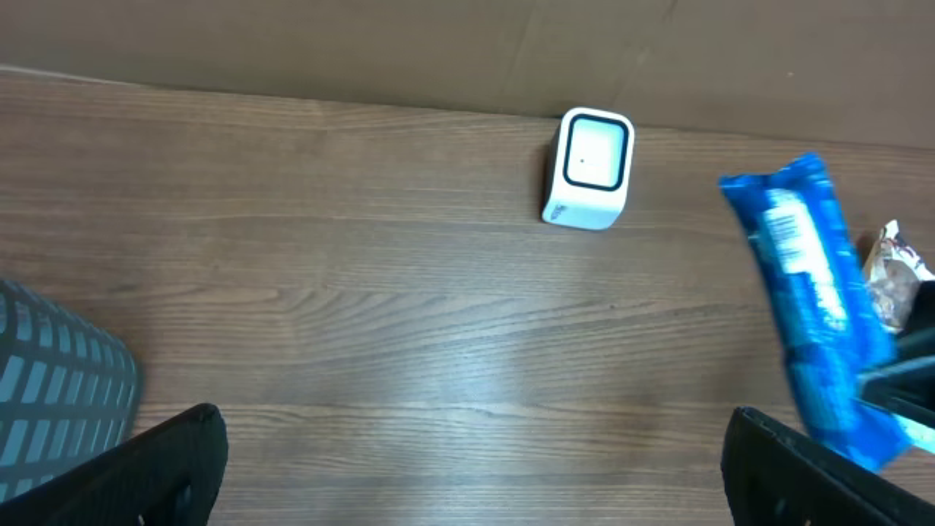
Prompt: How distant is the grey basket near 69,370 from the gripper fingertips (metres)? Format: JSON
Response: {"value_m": 0.372}

